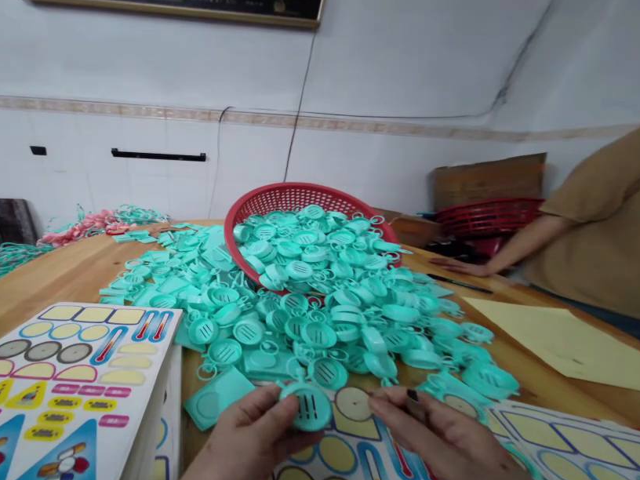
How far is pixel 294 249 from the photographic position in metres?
0.49

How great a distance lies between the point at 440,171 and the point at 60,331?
2.17m

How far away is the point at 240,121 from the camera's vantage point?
135.7 cm

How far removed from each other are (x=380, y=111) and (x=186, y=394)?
6.214 ft

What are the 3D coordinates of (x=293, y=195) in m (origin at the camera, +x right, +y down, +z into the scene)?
(-0.068, -0.151, 0.653)

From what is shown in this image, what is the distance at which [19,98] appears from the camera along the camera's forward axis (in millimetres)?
839

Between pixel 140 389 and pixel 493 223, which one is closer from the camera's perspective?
pixel 140 389

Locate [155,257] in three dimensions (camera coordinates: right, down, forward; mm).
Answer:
(-428, 61, 563)

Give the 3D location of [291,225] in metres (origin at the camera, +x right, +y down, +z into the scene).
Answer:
(-0.063, -0.043, 0.561)

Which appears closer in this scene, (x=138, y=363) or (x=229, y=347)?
(x=138, y=363)

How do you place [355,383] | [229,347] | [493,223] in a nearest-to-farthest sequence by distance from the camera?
1. [229,347]
2. [355,383]
3. [493,223]

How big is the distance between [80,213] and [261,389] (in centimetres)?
157.3

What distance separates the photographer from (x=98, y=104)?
1022 millimetres

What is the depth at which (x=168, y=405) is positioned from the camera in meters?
0.21

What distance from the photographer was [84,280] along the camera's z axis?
0.41 meters

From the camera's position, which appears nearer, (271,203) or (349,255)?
(349,255)

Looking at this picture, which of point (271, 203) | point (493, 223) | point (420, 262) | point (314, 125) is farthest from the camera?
point (493, 223)

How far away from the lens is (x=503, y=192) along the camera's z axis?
1.86 m

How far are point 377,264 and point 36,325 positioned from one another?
598mm

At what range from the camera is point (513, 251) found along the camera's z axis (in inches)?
38.47

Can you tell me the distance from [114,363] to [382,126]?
196.2 cm

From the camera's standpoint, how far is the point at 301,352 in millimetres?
355

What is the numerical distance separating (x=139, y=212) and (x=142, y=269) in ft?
2.89
